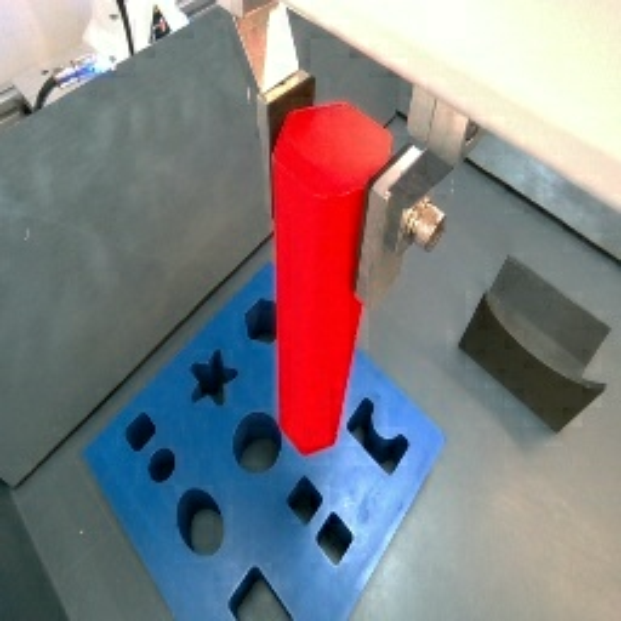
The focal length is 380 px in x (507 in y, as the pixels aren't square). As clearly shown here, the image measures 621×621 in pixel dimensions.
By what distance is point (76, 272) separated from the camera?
14.30 inches

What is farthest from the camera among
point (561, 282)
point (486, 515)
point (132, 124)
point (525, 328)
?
point (561, 282)

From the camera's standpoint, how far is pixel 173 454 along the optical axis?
33.2 centimetres

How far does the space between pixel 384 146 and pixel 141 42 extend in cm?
47.7

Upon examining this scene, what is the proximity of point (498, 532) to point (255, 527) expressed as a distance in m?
0.23

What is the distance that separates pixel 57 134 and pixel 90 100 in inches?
1.56

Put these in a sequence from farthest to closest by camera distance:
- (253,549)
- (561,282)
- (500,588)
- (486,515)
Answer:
(561,282), (486,515), (500,588), (253,549)

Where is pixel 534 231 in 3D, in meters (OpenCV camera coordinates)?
(0.319, -0.084, 0.519)

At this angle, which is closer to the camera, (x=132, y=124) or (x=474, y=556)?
(x=474, y=556)

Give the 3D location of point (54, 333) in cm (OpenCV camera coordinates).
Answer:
(-23.6, 1.5, 35.8)

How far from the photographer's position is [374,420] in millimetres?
343

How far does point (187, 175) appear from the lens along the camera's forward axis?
426 millimetres

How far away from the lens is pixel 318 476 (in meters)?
0.32

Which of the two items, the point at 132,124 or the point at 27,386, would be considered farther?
the point at 132,124

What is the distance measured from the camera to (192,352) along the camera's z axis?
371mm

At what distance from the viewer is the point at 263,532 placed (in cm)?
30.0

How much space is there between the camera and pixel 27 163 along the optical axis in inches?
12.81

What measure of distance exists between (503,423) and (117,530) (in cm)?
38.9

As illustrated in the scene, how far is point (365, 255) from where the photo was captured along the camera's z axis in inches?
5.19

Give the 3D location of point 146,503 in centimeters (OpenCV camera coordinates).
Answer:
(-12.8, 11.7, 30.8)

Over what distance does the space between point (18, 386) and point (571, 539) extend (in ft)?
1.71

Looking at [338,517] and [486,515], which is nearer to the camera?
[338,517]

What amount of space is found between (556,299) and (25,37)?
2.567 feet
